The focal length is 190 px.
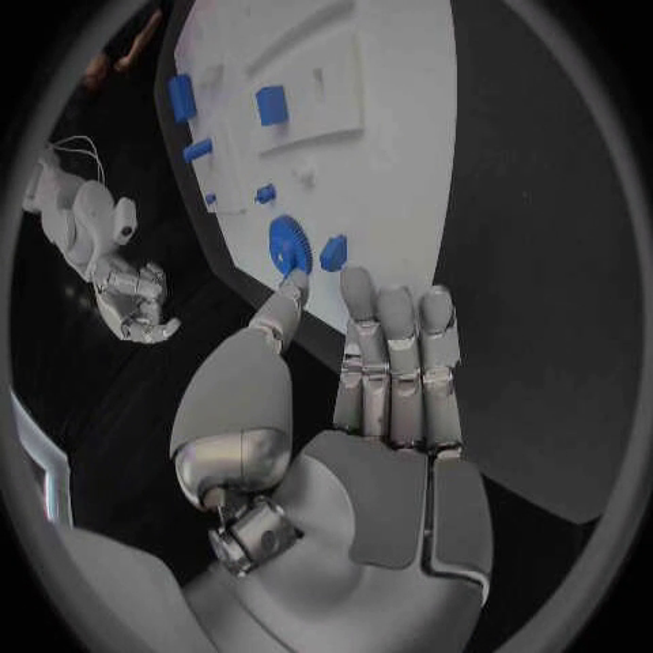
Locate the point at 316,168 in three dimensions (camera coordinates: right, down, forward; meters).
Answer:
(-0.010, -0.098, 0.121)

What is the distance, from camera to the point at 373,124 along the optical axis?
82 mm

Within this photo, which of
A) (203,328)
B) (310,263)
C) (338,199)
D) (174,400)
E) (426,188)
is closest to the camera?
(426,188)

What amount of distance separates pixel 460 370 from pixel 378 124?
6.79 inches

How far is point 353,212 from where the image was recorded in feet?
0.415

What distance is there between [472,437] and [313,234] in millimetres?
266

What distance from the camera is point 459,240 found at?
0.310 feet

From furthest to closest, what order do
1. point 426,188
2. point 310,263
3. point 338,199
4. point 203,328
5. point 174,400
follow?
point 203,328
point 174,400
point 310,263
point 338,199
point 426,188

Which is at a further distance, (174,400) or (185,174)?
(174,400)

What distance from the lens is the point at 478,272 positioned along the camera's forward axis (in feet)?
0.314

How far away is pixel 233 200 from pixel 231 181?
0.99 inches

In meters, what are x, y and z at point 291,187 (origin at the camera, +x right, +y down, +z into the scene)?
(-0.034, -0.101, 0.146)

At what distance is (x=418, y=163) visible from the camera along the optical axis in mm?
82

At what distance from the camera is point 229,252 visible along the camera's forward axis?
1.252ft

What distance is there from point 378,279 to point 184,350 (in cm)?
104.2

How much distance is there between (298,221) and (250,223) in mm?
106

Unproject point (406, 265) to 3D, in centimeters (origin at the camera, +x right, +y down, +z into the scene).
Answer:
(5.6, -3.6, 12.5)

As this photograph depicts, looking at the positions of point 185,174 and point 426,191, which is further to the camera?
point 185,174

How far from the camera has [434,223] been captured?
3.79 inches

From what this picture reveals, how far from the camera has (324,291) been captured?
20.1 centimetres

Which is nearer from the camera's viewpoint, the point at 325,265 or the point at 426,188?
the point at 426,188

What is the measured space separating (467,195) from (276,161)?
15.3cm

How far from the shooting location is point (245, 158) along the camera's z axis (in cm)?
15.8
